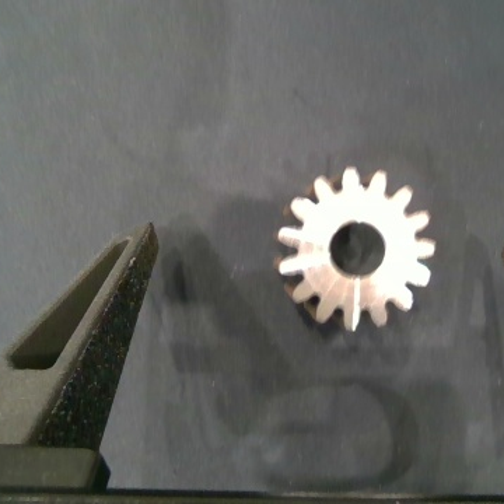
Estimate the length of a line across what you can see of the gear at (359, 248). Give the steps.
Physical size ≈ 3.9 cm
Edges: (279, 235), (418, 259)
Apparent size = √((418 - 279)² + (259 - 235)²) = 141 px
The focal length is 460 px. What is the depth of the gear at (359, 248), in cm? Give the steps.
Distance from the camera = focal length × physical size / apparent size = 460 × 3.9 / 141 = 12.7 cm
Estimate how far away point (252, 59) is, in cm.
14.1
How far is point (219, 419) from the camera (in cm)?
14.4
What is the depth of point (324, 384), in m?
0.147
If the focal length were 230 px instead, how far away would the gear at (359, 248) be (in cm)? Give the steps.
Distance from the camera = focal length × physical size / apparent size = 230 × 3.9 / 141 = 6.4 cm
